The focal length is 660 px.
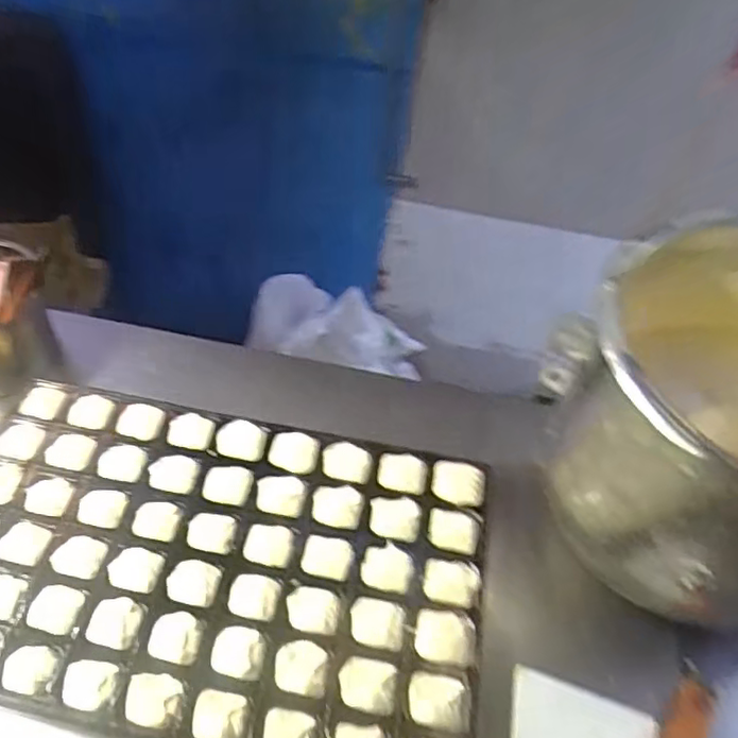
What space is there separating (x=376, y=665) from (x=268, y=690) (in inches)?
4.22

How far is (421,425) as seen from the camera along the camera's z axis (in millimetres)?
990

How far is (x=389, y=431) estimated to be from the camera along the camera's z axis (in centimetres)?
99.8

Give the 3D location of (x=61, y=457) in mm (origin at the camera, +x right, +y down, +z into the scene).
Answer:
(-356, 99, 721)

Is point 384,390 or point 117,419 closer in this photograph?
point 117,419

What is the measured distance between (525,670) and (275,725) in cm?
25.9

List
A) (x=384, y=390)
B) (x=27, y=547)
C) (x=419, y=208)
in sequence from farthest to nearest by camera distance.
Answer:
(x=419, y=208)
(x=384, y=390)
(x=27, y=547)

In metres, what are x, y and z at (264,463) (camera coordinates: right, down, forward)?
(-0.121, 0.110, 0.755)

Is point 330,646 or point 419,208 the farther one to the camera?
point 419,208

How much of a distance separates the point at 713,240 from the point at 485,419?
38.6 cm

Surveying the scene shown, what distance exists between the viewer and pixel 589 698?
2.129 feet

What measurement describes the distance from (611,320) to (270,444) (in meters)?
0.373

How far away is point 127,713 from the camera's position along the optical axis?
543mm

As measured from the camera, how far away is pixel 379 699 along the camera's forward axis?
588mm

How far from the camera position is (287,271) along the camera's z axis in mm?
2525

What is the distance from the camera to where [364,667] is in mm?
608

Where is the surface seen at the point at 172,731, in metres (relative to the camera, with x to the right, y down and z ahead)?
(-0.176, 0.326, 0.539)

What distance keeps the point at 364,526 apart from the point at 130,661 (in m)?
0.286

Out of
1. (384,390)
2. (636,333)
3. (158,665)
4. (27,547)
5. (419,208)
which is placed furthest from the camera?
(419,208)

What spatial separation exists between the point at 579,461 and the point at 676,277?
7.54 inches

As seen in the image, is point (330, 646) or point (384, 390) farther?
point (384, 390)

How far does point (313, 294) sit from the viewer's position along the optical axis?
8.108 feet

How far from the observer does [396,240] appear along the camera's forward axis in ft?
8.594
